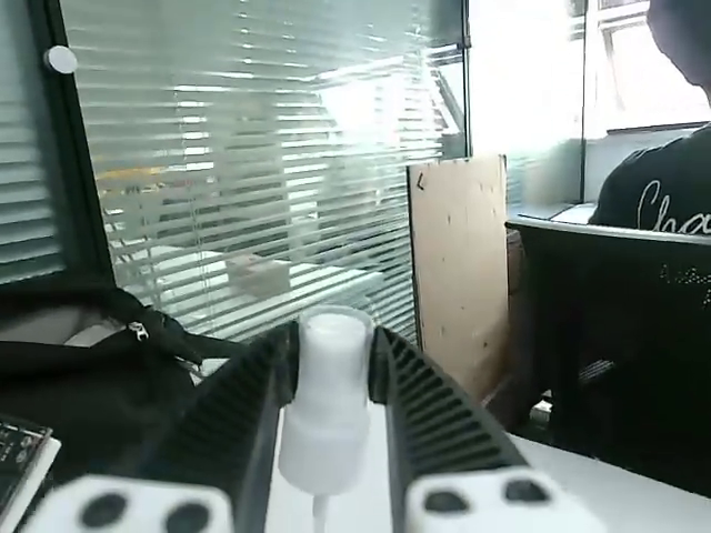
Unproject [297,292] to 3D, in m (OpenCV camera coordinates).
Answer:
(-0.132, 0.050, 0.972)

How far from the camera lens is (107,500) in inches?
2.84

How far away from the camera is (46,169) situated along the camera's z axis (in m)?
0.622

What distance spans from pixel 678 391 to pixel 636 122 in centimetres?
173.2

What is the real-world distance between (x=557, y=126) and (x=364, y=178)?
1036 mm

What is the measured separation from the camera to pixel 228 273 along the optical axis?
859 mm

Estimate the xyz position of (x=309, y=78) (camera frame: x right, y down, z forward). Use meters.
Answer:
(-0.104, -0.355, 0.943)

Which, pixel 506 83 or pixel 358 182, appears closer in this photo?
pixel 358 182

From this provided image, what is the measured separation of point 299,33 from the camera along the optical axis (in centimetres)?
91.9

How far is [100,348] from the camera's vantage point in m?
0.524

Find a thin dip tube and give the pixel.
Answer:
(321, 508)

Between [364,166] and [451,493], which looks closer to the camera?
[451,493]

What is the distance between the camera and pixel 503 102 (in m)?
1.493

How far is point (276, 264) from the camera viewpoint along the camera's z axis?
932mm

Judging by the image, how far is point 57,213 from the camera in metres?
0.636

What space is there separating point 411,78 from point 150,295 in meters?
0.763

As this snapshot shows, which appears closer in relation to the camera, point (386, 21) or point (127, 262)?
point (127, 262)

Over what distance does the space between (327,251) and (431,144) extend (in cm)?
42.5
